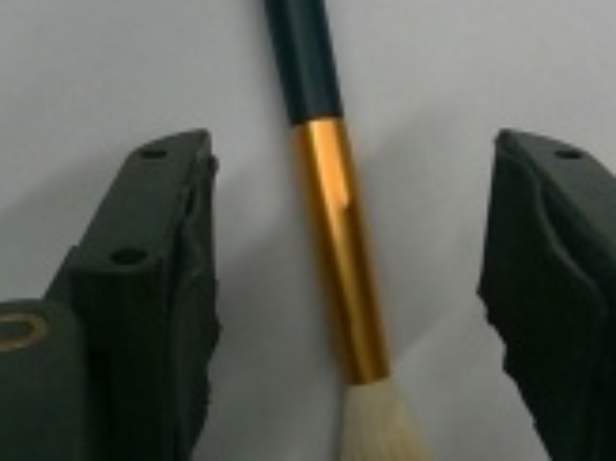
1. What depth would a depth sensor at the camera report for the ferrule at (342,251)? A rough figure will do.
11 cm
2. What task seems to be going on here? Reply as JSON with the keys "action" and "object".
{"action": "apparently lining up to grasp, or just having released", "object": "brush"}
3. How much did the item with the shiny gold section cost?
I can't tell its price from the photo.
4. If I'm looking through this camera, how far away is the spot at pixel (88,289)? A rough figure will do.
7 cm
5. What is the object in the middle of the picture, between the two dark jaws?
A brush
